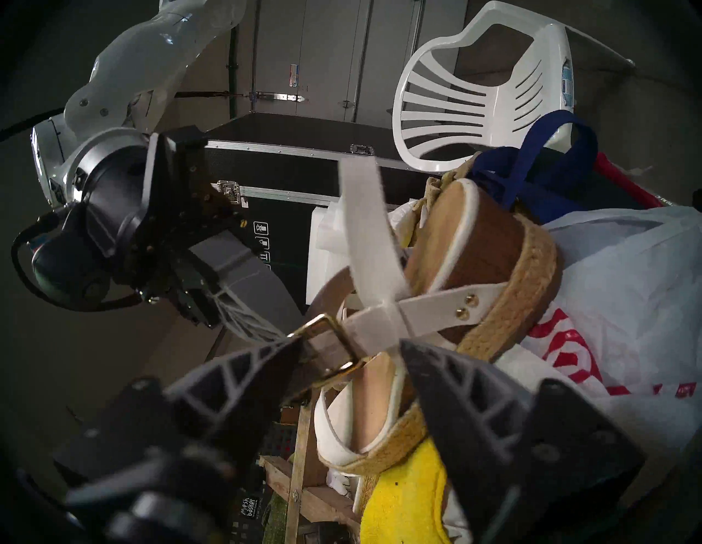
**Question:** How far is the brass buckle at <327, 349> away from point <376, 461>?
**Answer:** 10.7 centimetres

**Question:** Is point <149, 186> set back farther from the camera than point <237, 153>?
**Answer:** No

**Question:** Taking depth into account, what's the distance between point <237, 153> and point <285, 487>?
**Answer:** 115.2 centimetres

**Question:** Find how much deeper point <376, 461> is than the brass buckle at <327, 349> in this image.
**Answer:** 4.8 centimetres

